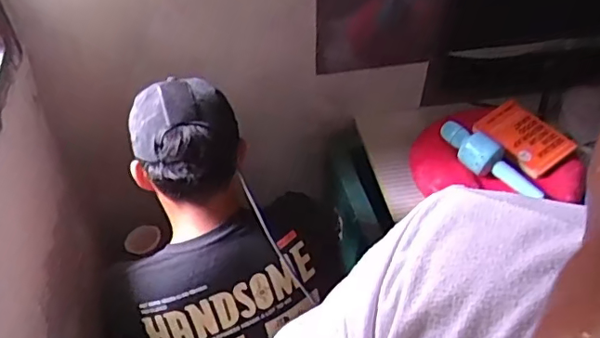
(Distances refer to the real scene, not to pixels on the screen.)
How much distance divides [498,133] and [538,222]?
1.02 metres

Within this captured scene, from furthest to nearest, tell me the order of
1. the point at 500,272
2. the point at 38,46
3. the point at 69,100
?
1. the point at 69,100
2. the point at 38,46
3. the point at 500,272

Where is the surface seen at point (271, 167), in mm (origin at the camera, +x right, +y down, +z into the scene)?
(-83, -4, 1619)

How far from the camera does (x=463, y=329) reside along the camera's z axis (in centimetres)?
25.5

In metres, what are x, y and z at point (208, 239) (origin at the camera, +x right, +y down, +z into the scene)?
(-0.155, 0.119, 0.935)

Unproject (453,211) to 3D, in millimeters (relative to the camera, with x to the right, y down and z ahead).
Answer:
(82, 22, 293)

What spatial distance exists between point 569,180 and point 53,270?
1.14m

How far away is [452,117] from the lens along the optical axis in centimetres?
131.0

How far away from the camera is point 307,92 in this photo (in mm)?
1385

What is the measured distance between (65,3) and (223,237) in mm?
645

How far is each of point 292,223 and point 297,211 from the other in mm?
32

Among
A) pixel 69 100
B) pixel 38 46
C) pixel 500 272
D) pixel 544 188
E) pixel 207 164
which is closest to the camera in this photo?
pixel 500 272

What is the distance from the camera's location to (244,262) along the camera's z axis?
3.109ft

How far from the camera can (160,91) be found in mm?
895

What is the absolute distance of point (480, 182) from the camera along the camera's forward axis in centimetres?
115.5

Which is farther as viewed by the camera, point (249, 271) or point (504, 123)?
point (504, 123)

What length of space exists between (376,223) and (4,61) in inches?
33.59

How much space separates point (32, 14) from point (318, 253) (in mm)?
820

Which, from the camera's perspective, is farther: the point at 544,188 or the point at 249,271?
the point at 544,188

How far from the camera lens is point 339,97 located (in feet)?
4.56

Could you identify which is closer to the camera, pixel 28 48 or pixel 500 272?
pixel 500 272

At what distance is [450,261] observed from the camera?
271 mm

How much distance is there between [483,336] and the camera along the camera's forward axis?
0.821 feet
